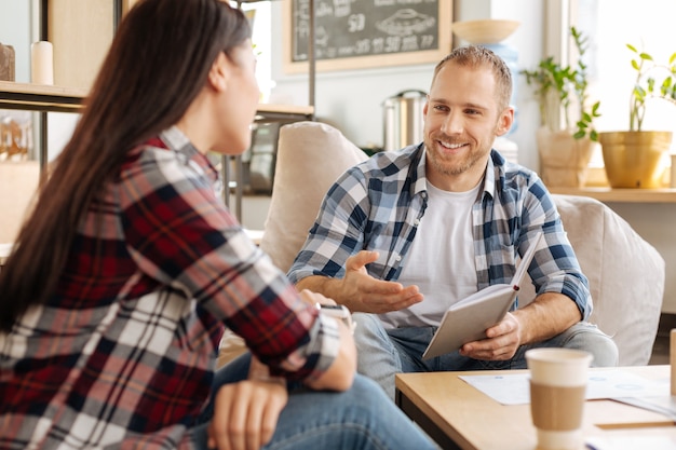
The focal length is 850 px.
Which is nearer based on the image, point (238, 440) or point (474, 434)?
point (238, 440)

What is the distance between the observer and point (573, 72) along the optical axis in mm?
3695

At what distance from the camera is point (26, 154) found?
465cm

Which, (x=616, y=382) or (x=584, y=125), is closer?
(x=616, y=382)

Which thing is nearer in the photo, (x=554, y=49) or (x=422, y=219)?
(x=422, y=219)

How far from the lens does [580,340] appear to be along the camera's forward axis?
5.83ft

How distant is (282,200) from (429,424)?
1186 millimetres

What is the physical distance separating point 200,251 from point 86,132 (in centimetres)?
20

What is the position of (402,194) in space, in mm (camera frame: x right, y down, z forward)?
(159, -75, 2096)

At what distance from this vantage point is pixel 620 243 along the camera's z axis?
2314 millimetres

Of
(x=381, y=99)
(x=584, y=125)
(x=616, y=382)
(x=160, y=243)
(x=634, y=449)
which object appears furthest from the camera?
(x=381, y=99)

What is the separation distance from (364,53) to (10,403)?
3.90m

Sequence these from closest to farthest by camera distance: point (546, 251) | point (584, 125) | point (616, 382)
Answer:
point (616, 382)
point (546, 251)
point (584, 125)

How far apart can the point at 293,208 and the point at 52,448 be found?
58.4 inches

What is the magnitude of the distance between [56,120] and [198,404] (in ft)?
12.9

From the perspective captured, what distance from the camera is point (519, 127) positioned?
158 inches

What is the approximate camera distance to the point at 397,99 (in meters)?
4.12

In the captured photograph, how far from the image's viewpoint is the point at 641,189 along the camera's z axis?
3541 mm

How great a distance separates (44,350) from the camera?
0.92 m

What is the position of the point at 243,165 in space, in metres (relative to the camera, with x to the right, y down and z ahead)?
(-0.59, -0.37, 5.32)

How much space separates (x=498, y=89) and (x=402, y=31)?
2405 millimetres

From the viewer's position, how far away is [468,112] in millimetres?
2086

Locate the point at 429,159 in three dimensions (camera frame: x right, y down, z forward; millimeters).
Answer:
(225, -163, 2094)
